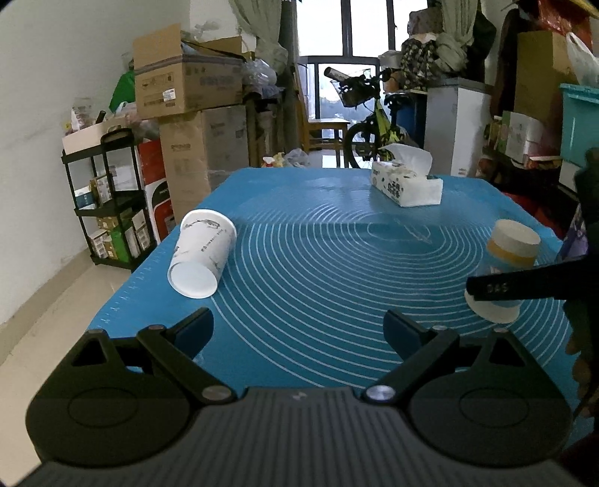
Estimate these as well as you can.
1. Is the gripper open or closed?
It is open.
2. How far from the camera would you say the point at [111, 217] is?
104.5 cm
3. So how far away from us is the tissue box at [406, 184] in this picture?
46.0 cm
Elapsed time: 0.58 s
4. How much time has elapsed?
The elapsed time is 0.58 s.
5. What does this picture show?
A gripper faces a blue-covered table with paper cups and a tissue box on it, in a cluttered room with cardboard boxes and a bicycle in the background.
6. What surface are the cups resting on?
They are on a blue tabletop with a pattern of thin, light curved lines.
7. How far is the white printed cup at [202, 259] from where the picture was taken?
25.7 cm
